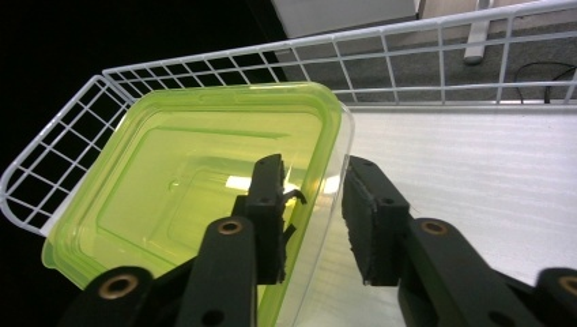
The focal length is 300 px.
camera range to point (x=396, y=308) = 4.5 inches.
camera range to point (x=497, y=128) = 5.5 inches.
camera range to point (x=398, y=18) = 59.9 inches.
camera range to point (x=572, y=113) = 5.1 inches.
camera range to point (x=338, y=17) = 65.0 inches.
